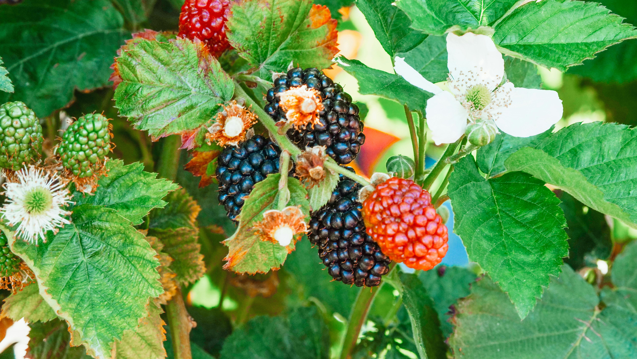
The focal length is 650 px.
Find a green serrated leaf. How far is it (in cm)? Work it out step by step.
Location: (509, 229)
Edge pixels: (465, 157), (545, 285)
Apparent span = √((545 - 465)² + (285 - 157)²) = 151 px
Physical span ≈ 3.6 cm
Depth = focal length × physical span / apparent span = 650 × 3.6 / 151 = 15.5 cm
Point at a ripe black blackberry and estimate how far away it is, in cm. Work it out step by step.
Location: (347, 238)
Edge pixels: (339, 175), (362, 286)
Apparent span = √((362 - 339)² + (286 - 175)²) = 113 px
Physical span ≈ 2.5 cm
Depth = focal length × physical span / apparent span = 650 × 2.5 / 113 = 14.4 cm
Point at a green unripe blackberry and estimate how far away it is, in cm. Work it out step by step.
Location: (85, 145)
Edge pixels: (74, 175), (97, 113)
Apparent span = √((97 - 74)² + (175 - 113)²) = 66 px
Physical span ≈ 1.4 cm
Depth = focal length × physical span / apparent span = 650 × 1.4 / 66 = 13.8 cm
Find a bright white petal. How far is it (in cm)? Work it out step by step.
Location: (530, 112)
Edge pixels: (497, 124), (561, 100)
Apparent span = √((561 - 497)² + (124 - 100)²) = 68 px
Physical span ≈ 1.7 cm
Depth = focal length × physical span / apparent span = 650 × 1.7 / 68 = 16.2 cm
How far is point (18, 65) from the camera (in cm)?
19.6
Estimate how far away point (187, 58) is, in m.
0.152
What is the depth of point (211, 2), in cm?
15.8
